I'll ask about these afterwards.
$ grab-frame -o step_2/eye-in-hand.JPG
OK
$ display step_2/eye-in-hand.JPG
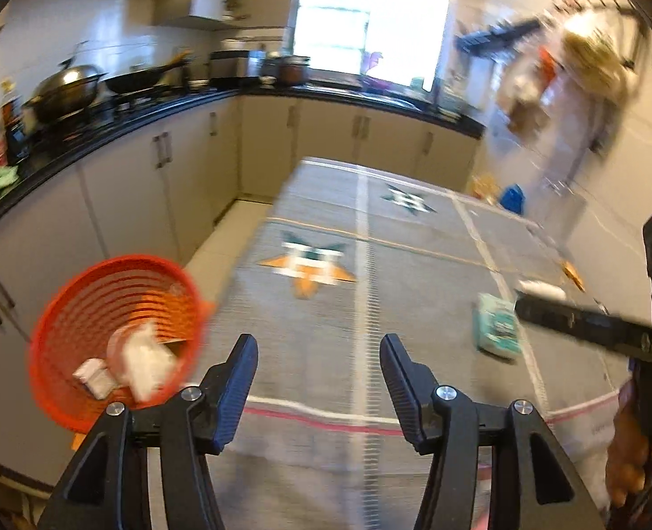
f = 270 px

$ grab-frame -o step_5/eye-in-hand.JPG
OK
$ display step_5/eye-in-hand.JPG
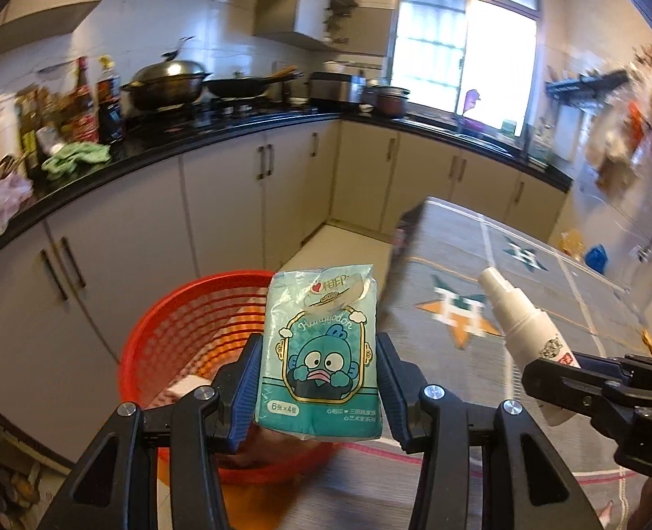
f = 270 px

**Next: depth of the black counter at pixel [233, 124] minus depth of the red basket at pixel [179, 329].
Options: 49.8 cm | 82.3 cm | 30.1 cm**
49.8 cm

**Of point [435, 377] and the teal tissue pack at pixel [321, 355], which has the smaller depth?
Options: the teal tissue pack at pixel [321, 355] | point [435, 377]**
the teal tissue pack at pixel [321, 355]

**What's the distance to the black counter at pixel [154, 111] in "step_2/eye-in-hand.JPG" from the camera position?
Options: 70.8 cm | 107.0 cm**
70.8 cm

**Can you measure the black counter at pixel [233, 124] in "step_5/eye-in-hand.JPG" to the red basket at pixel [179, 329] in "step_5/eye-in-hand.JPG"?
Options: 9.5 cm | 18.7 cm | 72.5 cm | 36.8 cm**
72.5 cm

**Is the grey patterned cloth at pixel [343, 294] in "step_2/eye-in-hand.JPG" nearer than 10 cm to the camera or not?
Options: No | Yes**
No

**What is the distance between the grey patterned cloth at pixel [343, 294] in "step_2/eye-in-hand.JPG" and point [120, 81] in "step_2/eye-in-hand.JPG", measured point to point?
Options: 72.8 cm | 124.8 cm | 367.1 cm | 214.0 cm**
124.8 cm

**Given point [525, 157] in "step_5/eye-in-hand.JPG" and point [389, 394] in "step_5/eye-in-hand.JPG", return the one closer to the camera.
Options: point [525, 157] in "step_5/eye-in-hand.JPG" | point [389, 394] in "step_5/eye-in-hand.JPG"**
point [389, 394] in "step_5/eye-in-hand.JPG"

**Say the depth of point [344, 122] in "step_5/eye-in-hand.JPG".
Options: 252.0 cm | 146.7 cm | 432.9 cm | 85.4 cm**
146.7 cm

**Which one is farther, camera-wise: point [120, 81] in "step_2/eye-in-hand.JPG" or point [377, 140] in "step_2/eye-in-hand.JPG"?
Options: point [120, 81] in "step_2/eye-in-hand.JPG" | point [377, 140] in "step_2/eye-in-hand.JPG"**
point [377, 140] in "step_2/eye-in-hand.JPG"

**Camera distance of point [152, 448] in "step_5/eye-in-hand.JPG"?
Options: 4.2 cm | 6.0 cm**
6.0 cm

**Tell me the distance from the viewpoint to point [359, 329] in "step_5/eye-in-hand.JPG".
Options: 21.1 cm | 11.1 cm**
11.1 cm

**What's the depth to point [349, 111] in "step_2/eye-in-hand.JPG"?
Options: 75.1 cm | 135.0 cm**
135.0 cm

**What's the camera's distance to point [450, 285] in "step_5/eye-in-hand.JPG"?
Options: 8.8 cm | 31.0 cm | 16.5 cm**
31.0 cm

